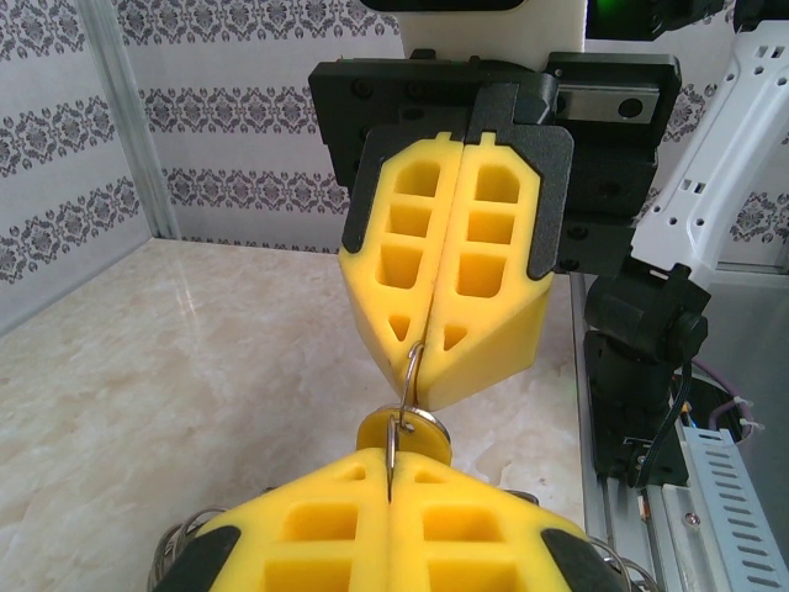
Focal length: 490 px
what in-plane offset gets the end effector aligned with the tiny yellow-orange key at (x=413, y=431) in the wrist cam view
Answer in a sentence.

In its own frame, the gripper should go toward the tiny yellow-orange key at (x=413, y=431) by 0.5 cm right and 0.2 cm up.

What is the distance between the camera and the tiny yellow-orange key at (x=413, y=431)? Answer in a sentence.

Measured from the camera, the tiny yellow-orange key at (x=413, y=431) is 10.3 cm away.

